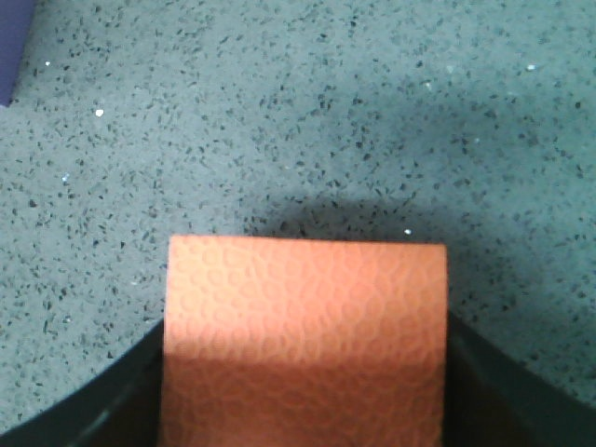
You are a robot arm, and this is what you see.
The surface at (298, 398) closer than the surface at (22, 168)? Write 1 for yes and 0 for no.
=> 1
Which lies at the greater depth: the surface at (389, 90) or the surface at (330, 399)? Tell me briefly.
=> the surface at (389, 90)
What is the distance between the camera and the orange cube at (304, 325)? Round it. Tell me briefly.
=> 3 in from the camera.
